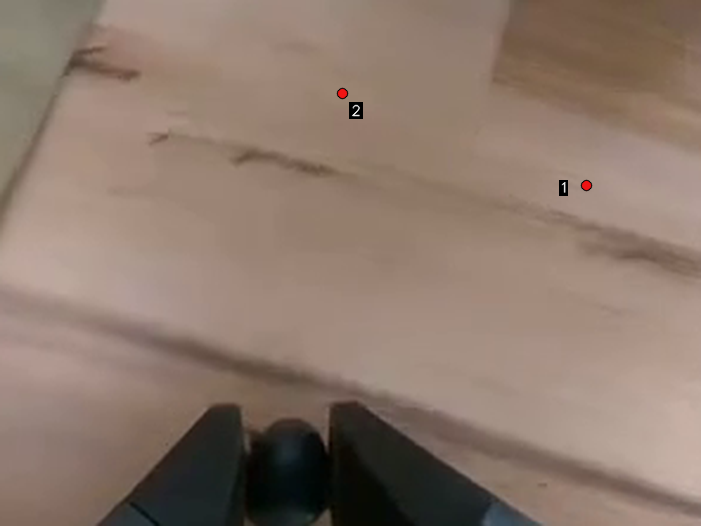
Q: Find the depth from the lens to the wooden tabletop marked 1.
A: 13.7 cm
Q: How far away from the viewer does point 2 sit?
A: 13.2 cm
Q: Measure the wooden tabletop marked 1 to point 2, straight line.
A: 4.3 cm
